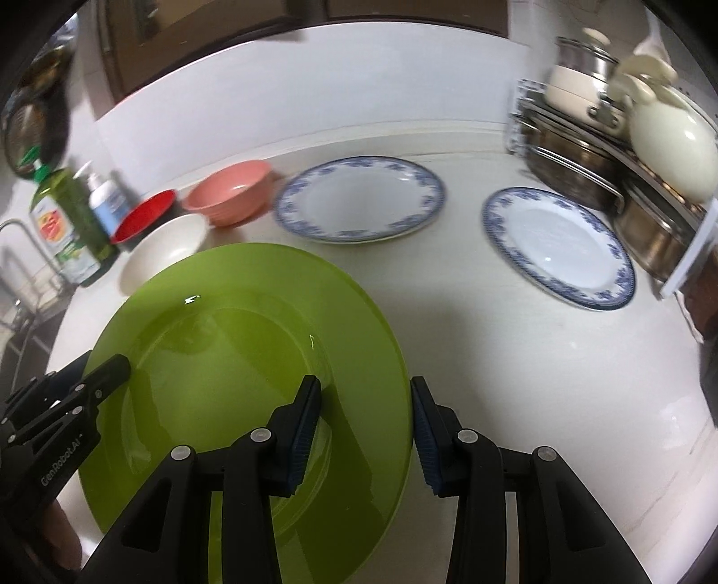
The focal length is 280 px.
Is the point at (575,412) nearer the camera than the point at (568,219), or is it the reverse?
The closer one is the point at (575,412).
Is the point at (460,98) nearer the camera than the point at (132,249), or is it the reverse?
The closer one is the point at (132,249).
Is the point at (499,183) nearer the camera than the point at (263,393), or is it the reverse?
The closer one is the point at (263,393).
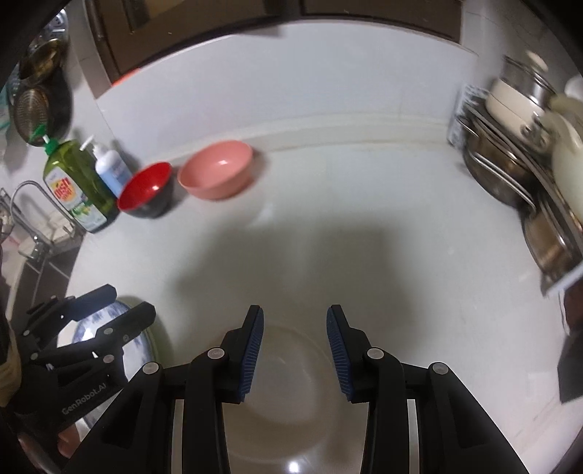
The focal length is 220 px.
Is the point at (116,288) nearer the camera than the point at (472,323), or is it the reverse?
The closer one is the point at (472,323).
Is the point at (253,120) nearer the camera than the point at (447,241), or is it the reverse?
The closer one is the point at (447,241).
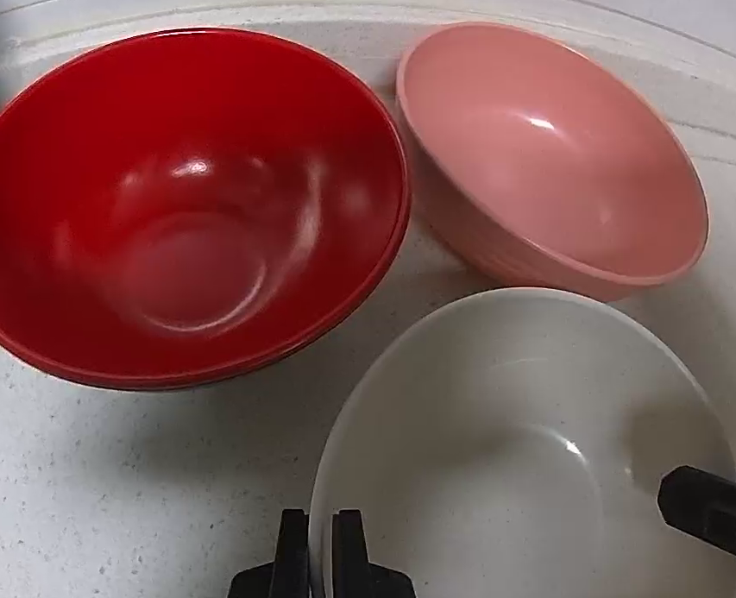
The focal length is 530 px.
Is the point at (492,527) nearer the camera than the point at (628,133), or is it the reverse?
The closer one is the point at (492,527).
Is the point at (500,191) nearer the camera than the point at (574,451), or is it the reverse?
The closer one is the point at (574,451).
